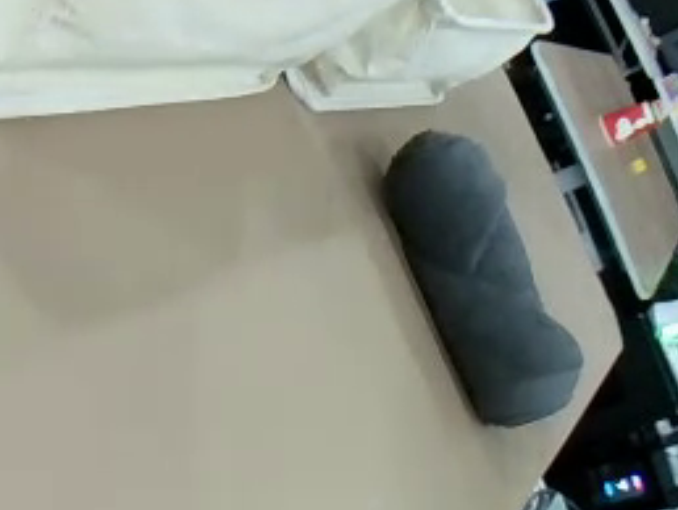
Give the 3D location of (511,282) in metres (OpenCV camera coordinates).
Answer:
(0.116, 0.017, 0.635)

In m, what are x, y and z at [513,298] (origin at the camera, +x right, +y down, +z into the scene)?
(0.117, 0.028, 0.632)

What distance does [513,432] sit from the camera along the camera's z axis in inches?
27.85

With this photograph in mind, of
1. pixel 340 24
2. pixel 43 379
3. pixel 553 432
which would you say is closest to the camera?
pixel 43 379

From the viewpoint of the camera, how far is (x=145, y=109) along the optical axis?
469 mm

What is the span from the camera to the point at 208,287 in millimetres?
451

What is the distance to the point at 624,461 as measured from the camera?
269.3cm

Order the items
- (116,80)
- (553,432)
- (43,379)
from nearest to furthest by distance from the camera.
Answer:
(43,379) < (116,80) < (553,432)

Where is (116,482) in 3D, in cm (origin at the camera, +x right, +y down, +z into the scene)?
(-8.5, 8.6, 34.9)

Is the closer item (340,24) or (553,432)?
(340,24)

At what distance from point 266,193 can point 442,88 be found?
0.338 m

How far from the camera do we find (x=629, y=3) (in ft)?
14.540

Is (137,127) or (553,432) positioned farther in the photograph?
(553,432)

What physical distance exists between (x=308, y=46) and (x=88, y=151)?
0.519 ft

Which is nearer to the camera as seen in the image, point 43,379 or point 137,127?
point 43,379

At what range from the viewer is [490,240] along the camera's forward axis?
634 millimetres

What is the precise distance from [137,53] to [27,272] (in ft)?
0.353

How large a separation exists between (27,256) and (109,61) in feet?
0.306

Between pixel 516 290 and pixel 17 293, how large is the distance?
1.235ft

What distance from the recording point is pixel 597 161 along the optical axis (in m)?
2.047

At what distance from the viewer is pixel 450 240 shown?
63.5cm

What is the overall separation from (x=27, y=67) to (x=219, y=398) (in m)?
0.170

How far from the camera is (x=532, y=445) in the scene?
0.731m
